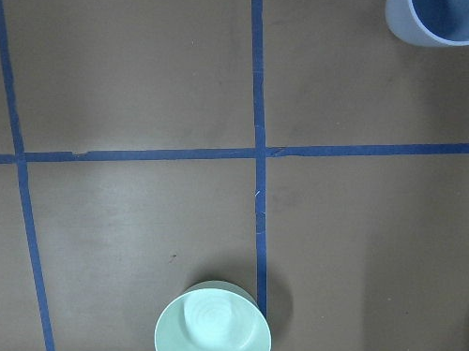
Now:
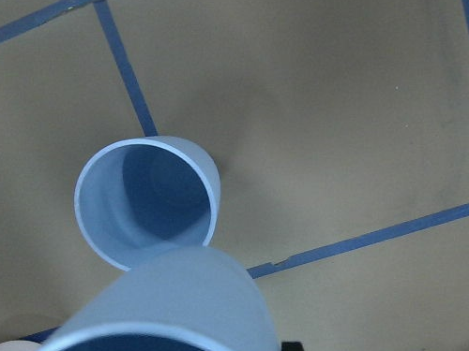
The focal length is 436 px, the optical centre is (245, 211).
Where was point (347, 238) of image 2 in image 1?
[134, 149]
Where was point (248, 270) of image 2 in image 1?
[50, 152]
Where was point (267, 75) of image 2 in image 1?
[99, 0]
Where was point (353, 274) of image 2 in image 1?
[133, 179]
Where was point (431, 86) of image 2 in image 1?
[218, 50]
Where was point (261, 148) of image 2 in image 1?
[83, 56]
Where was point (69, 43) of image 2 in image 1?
out of view
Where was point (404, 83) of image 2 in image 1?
[199, 41]
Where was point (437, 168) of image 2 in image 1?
[210, 114]
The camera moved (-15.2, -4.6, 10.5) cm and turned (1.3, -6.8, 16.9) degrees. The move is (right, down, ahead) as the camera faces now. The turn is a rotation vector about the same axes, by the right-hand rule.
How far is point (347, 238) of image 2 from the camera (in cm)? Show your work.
Match in image 1: (134, 149)
Lens distortion: small
Without the rotation = (134, 149) rotated by (-1.3, 6.8, -16.9) degrees = (176, 187)
Disparity in x = 176 − 347 = -171 px
Pixels from centre = 176 − 245 = -69 px
Depth = (focal length × move right − pixels from centre × move ahead) / disparity = (436 × (-15.2) − (-69) × 10.5) / (-171) = (-6627.2 − (-724.5)) / (-171) = -5902.7 / (-171) = 34.5 cm
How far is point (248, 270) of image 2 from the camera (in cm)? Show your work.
Match in image 1: (50, 152)
Lens distortion: small
Without the rotation = (50, 152) rotated by (-1.3, 6.8, -16.9) degrees = (102, 213)
Disparity in x = 102 − 248 = -146 px
Pixels from centre = 102 − 245 = -143 px
Depth = (focal length × move right − pixels from centre × move ahead) / disparity = (436 × (-15.2) − (-143) × 10.5) / (-146) = (-6627.2 − (-1501.5)) / (-146) = -5125.7 / (-146) = 35.1 cm
